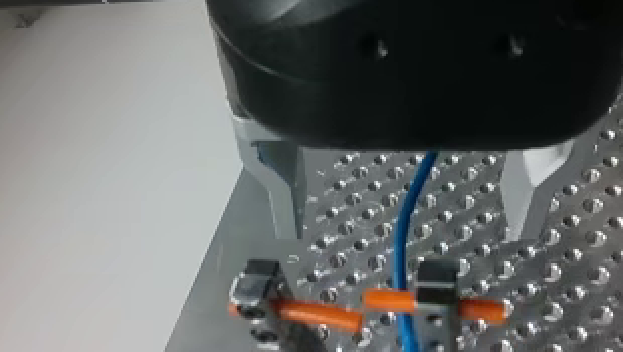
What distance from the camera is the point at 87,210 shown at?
146.0 cm

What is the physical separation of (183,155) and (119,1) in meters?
0.88

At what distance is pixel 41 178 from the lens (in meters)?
1.58

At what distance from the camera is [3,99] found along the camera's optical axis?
1846 millimetres

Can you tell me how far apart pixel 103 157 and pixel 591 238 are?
145.4 centimetres

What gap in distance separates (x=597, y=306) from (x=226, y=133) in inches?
52.61

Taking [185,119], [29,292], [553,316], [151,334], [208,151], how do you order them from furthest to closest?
1. [185,119]
2. [208,151]
3. [29,292]
4. [151,334]
5. [553,316]

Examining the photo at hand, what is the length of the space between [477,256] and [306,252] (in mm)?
84

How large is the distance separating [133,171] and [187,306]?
1.27 meters

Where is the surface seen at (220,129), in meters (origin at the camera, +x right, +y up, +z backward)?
(-0.227, 0.115, -1.551)

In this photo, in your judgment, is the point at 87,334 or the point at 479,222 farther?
the point at 87,334

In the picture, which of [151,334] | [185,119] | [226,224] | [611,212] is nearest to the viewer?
[611,212]

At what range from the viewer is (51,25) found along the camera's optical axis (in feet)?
6.86

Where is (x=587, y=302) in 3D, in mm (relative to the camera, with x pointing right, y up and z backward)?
(117, -54, -250)

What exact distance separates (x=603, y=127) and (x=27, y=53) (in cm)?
201.1

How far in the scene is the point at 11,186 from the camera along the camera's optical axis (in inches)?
62.30

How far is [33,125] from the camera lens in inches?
68.09

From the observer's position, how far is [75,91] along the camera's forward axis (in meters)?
1.80

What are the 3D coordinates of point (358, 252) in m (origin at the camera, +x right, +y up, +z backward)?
(0.023, -0.037, -0.297)

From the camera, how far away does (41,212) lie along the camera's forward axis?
58.71 inches

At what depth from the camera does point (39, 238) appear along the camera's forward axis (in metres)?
1.43

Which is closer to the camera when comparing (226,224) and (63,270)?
(226,224)

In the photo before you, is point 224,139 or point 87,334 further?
point 224,139
